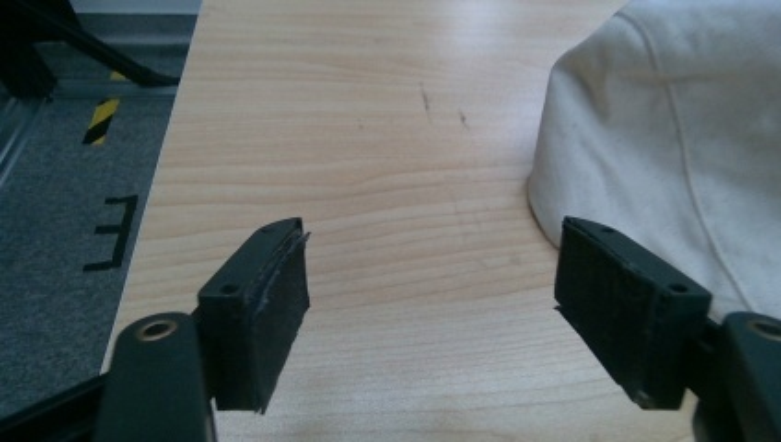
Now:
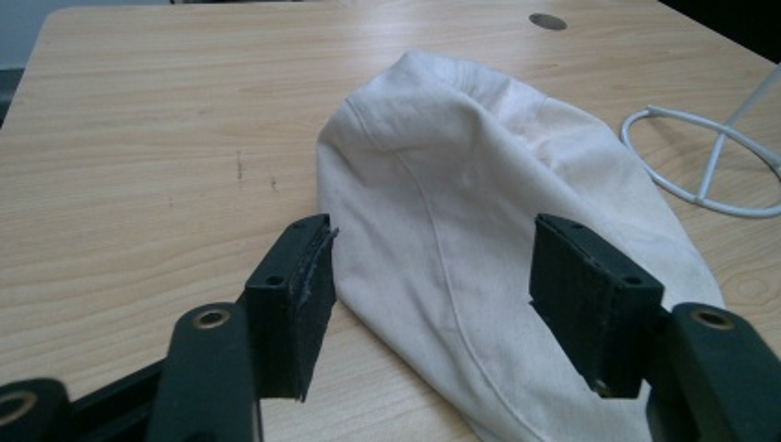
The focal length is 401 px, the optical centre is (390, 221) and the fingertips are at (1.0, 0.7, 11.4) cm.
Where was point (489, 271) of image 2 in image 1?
[776, 237]
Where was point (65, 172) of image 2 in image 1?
[254, 82]
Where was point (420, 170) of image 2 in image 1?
[690, 109]
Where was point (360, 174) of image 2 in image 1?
[605, 108]
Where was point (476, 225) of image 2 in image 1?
[759, 182]
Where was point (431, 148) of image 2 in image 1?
[728, 79]
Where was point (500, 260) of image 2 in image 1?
out of view
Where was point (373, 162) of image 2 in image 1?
[629, 95]
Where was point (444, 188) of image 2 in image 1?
[718, 134]
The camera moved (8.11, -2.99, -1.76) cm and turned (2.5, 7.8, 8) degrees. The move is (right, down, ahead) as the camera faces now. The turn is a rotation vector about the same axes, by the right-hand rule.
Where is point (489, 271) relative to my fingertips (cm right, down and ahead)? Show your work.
Match in image 1: (776, 237)
Lens distortion: small
With the camera's turn undone = (776, 237) rotated by (-2.5, -7.8, -8) degrees = (682, 207)
Shift in x = 682 - 489 = 193 px
Pixels from centre = 682 - 390 = 292 px
Depth = (focal length * move right - pixels from centre * move ahead) / shift = (401 * 8.11 - 292 * (-1.76)) / 193 = (3252.11 - (-513.92)) / 193 = 3766.03 / 193 = 19.5 cm
Right of the camera = (x - centre x) * depth / focal length = (489 - 390) * 19.5 / 401 = 4.8 cm
Down from the camera = (y - centre y) * depth / focal length = (271 - 221) * 19.5 / 401 = 2.4 cm
From the fingertips = (right, down, depth) - fingertips = (4.8, 2.4, 19.5) - (1.0, 0.7, 11.4) = (3.8, 1.7, 8.1) cm
Between the fingers? no
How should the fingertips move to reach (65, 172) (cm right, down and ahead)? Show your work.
Match in image 1: (254, 82)
Lens distortion: small
With the camera's turn undone = (254, 82) rotated by (-2.5, -7.8, -8) degrees = (174, 118)
Shift in x = 174 - 65 = 109 px
Pixels from centre = 174 - 390 = -216 px
Depth = (focal length * move right - pixels from centre * move ahead) / shift = (401 * 8.11 - (-216) * (-1.76)) / 109 = (3252.11 - 380.16) / 109 = 2871.95 / 109 = 26.3 cm
Right of the camera ≈ -21.6 cm
Down from the camera ≈ -3.3 cm
From the fingertips = (right, down, depth) - fingertips = (-21.6, -3.3, 26.3) - (1.0, 0.7, 11.4) = (-22.6, -4.0, 14.9) cm
Between the fingers? no
